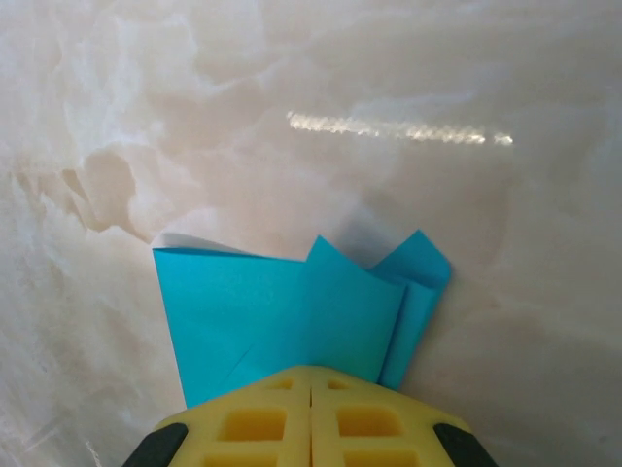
**Question:** How much distance separates the camera from the surface at (56, 157)? Measure in centimeters.
**Answer:** 12.8 centimeters.

**Question:** Please tell me the depth of the surface at (416, 66) as seen from the camera. Measure in centimeters.
**Answer:** 6.2 centimeters.

**Question:** Guess how far the surface at (247, 286) is from the lens. Measure in centimeters.
**Answer:** 9.4 centimeters.

**Question:** What is the depth value of the surface at (28, 69)? Measure in centimeters.
**Answer:** 12.2 centimeters.

